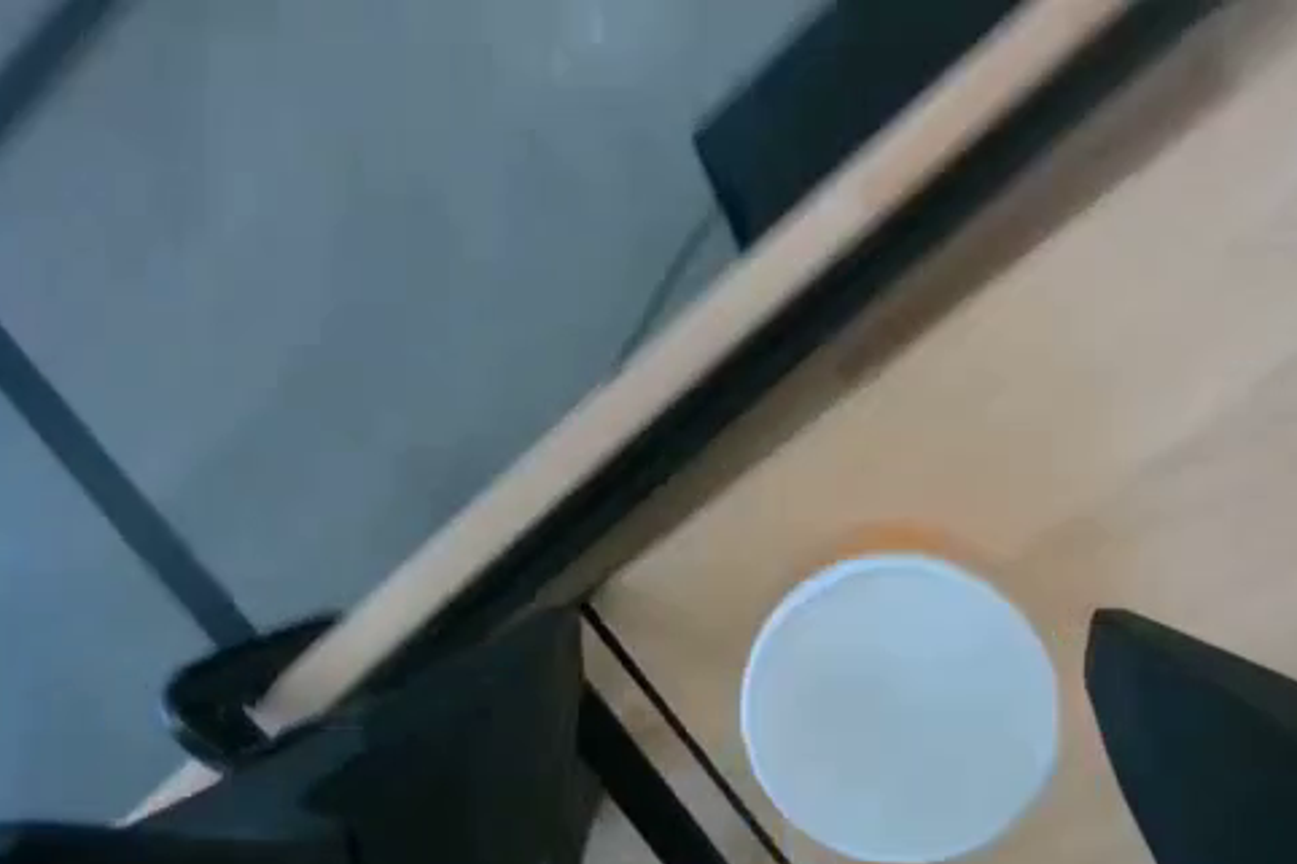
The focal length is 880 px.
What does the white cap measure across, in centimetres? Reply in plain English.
The width of the white cap is 4.7 cm.

